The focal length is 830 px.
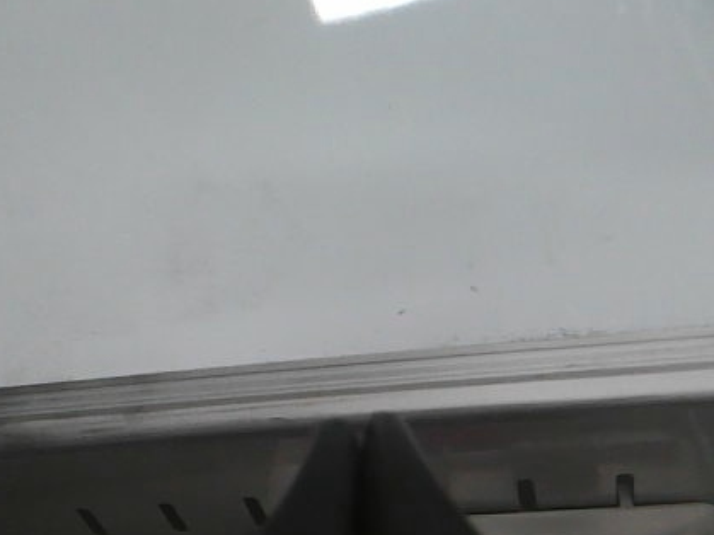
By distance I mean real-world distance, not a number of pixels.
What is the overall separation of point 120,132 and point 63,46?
35mm

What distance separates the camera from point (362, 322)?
24.6cm

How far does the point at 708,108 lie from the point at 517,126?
5.2 centimetres

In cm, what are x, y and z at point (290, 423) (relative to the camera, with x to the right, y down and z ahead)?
(-1.9, 4.6, 24.6)

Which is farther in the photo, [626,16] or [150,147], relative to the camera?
[150,147]

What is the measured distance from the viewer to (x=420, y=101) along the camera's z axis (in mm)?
250

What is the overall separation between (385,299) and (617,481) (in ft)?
0.50

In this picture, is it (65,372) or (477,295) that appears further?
(65,372)

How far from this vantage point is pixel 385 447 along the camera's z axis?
0.10 m

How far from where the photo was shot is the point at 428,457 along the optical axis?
329 mm

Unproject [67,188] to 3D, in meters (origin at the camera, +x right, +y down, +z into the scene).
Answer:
(-0.093, -0.025, 0.270)

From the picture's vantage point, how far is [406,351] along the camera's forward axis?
0.24m

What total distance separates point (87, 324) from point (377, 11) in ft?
0.44

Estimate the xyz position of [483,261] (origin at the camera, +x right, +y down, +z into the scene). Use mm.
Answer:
(37, -2, 241)

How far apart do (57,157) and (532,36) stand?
0.15 metres

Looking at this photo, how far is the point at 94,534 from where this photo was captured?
1.281ft

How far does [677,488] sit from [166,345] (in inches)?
8.47

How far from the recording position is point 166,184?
0.26m

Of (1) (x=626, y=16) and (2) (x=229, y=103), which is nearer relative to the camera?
(1) (x=626, y=16)

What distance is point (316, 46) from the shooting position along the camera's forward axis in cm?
25.8

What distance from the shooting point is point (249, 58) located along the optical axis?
0.859 ft
